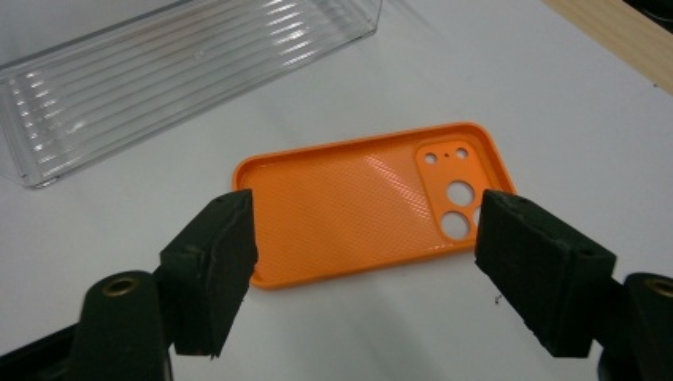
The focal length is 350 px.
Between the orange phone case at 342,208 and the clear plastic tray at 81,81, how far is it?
0.193 m.
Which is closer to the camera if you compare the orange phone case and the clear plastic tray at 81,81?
The orange phone case.
